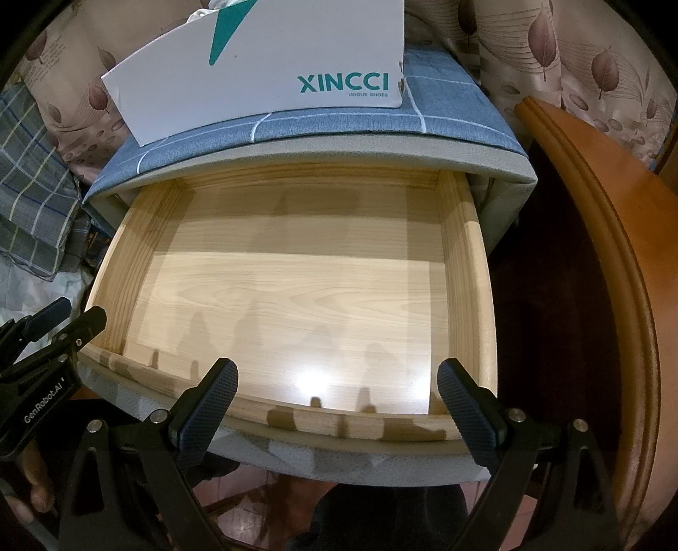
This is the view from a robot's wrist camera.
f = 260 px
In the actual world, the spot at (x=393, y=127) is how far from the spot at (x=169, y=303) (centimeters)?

Roughly 30.7 centimeters.

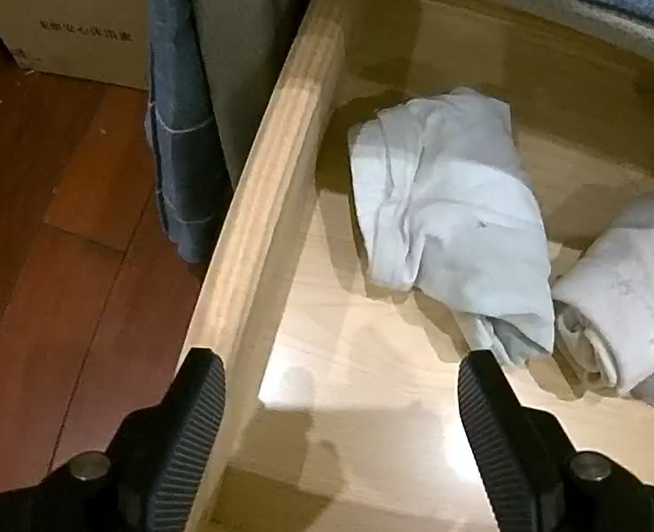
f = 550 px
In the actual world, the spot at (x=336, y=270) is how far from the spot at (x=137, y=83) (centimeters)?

Roughly 48.2 centimeters.

